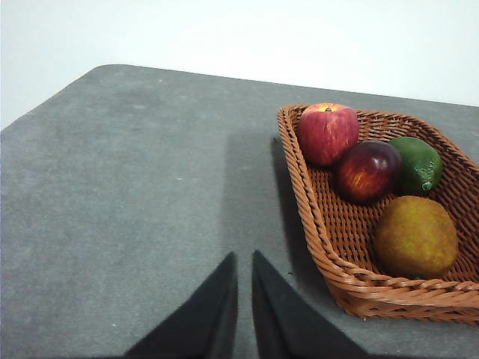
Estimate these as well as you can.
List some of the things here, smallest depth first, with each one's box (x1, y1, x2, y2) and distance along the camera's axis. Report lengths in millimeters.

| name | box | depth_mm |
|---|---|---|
| yellow-brown round fruit | [373, 196, 458, 279] | 249 |
| brown wicker basket | [278, 105, 479, 325] | 305 |
| red apple | [333, 141, 401, 204] | 320 |
| green avocado | [389, 137, 443, 195] | 341 |
| red apple | [297, 103, 359, 166] | 363 |

